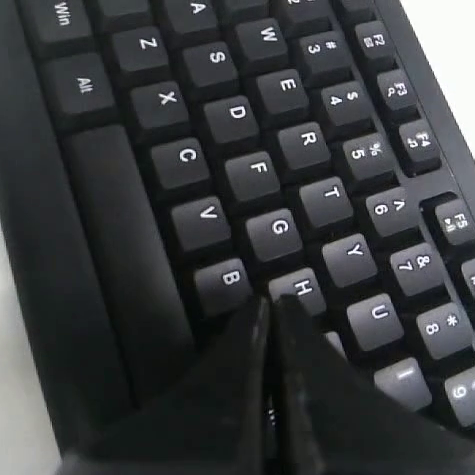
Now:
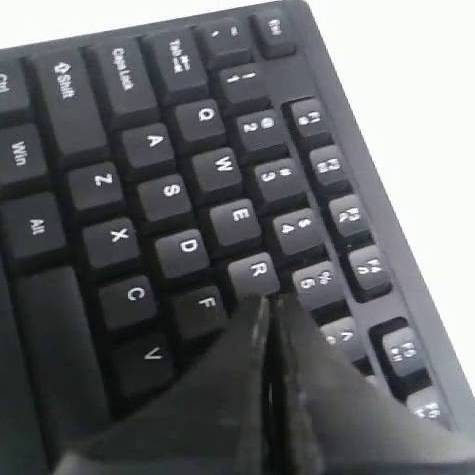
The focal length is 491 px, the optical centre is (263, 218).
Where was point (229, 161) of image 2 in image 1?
[272, 31]
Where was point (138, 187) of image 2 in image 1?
[183, 52]
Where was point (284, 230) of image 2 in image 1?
[329, 100]
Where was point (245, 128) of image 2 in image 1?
[287, 0]
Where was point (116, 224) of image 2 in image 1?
[163, 87]
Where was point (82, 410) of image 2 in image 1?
[138, 258]
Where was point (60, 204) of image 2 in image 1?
[105, 66]
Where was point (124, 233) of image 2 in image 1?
[171, 96]
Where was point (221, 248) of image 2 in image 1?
[267, 115]
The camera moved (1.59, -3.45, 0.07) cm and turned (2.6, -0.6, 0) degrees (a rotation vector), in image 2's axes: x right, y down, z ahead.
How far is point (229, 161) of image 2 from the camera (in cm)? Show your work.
Match in image 1: (272, 31)
Lens distortion: small
With the camera's turn undone = (272, 31) rotated by (-2.6, 0.6, 0) degrees = (277, 56)
Parallax in y = 56 - 161 = -105 px
Pixels from centre = 56 - 218 = -162 px
Depth = (focal length · move down - pixels from centre · move ahead) / parallax = (491 · (-3.45) - (-162) · 0.07) / (-105) = (-1693.95 - (-11.34)) / (-105) = -1682.61 / (-105) = 16.0 cm
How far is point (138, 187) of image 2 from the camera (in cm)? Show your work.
Match in image 1: (183, 52)
Lens distortion: small
With the camera's turn undone = (183, 52) rotated by (-2.6, 0.6, 0) degrees = (189, 77)
Parallax in y = 77 - 187 = -110 px
Pixels from centre = 77 - 218 = -141 px
Depth = (focal length · move down - pixels from centre · move ahead) / parallax = (491 · (-3.45) - (-141) · 0.07) / (-110) = (-1693.95 - (-9.87)) / (-110) = -1684.08 / (-110) = 15.3 cm
